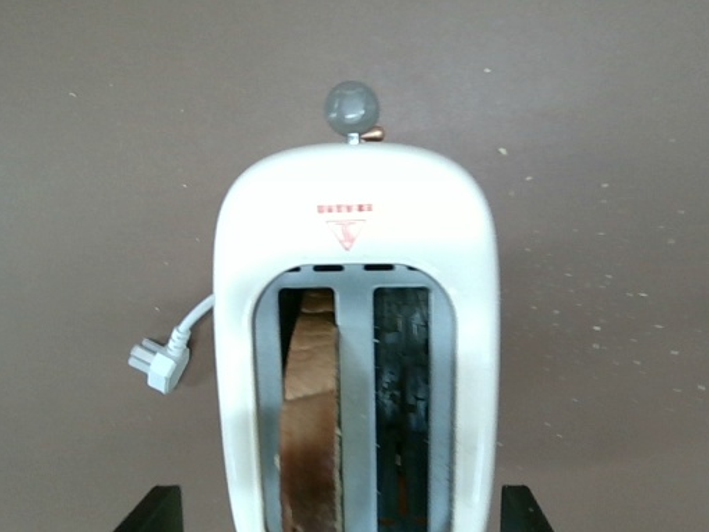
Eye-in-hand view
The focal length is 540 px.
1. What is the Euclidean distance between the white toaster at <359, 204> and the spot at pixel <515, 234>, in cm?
19.5 cm
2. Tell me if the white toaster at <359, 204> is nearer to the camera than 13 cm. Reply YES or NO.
NO
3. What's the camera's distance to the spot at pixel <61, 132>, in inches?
I'd say 15.6 in.
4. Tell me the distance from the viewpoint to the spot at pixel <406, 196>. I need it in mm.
I'd say 227 mm.
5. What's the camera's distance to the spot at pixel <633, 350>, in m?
0.392 m, roughly.
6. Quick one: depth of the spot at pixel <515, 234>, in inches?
The depth is 15.2 in.
